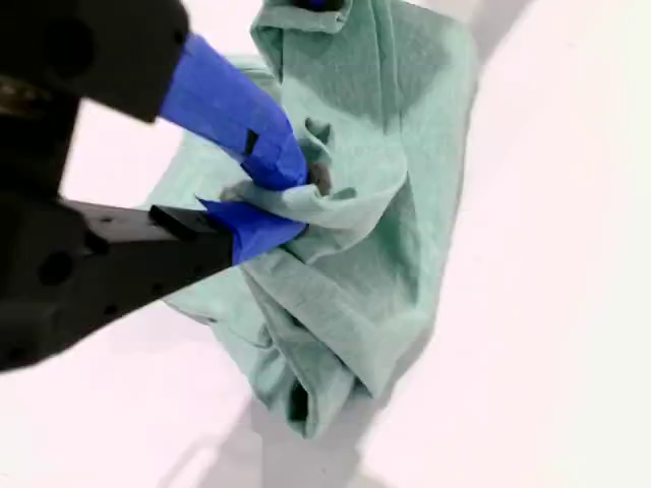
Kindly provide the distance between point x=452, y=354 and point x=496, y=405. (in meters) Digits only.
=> 0.022
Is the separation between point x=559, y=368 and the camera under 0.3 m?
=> yes
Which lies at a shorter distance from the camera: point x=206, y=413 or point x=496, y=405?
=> point x=496, y=405
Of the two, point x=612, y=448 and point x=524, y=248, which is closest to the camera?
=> point x=612, y=448
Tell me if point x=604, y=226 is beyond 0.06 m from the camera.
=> yes
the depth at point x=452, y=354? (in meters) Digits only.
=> 0.157
